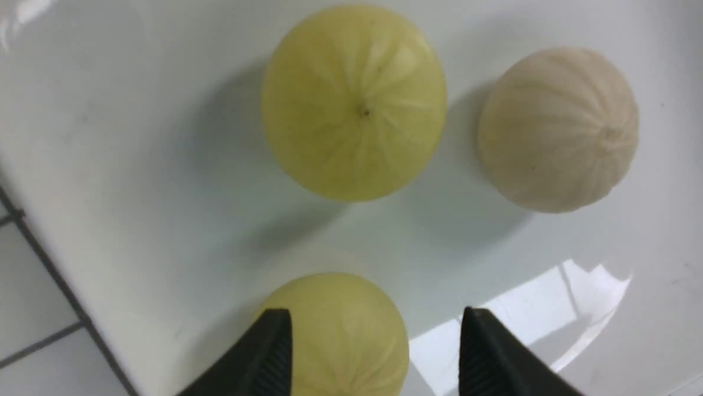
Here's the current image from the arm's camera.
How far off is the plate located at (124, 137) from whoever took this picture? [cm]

16.2 cm

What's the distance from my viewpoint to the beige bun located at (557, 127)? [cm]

15.2 cm

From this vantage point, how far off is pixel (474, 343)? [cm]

11.2 cm

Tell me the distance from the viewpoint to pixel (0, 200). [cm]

16.6 cm

